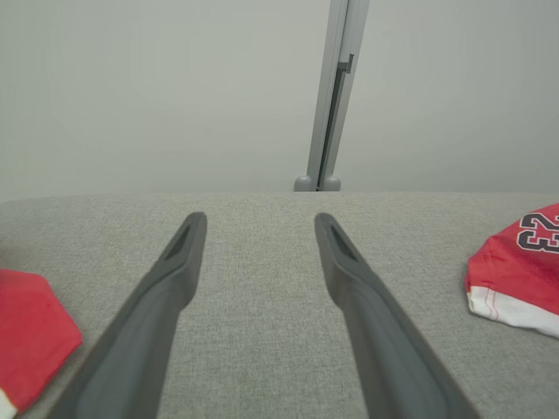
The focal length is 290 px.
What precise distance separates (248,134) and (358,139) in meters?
0.240

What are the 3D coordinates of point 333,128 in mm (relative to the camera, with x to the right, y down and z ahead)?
(116, -173, 610)

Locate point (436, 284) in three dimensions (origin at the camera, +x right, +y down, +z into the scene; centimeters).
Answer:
(12.4, 5.9, 22.9)

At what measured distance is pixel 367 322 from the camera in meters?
0.068

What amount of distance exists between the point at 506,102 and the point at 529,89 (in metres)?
0.050

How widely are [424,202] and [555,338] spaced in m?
0.192

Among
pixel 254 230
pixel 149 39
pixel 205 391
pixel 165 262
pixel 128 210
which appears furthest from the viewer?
pixel 149 39

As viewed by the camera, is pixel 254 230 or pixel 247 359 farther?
pixel 254 230

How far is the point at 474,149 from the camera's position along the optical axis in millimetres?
659

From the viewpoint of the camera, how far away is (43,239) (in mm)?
255

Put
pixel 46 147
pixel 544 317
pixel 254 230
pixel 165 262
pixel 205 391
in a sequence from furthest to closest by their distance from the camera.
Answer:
pixel 46 147
pixel 254 230
pixel 544 317
pixel 205 391
pixel 165 262

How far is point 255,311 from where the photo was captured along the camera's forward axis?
0.198m

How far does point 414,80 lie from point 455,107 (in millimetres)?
117

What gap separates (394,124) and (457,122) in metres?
0.142

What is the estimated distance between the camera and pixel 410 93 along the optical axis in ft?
1.896

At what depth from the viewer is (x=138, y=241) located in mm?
257

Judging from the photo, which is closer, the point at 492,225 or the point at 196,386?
the point at 196,386

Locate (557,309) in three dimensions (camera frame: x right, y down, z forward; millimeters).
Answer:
(197, 71, 201)

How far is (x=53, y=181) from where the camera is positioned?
61.1 centimetres

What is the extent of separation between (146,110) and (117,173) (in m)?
0.167

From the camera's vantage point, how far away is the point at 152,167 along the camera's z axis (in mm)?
615

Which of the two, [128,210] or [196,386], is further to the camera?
[128,210]

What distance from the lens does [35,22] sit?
17.63 inches
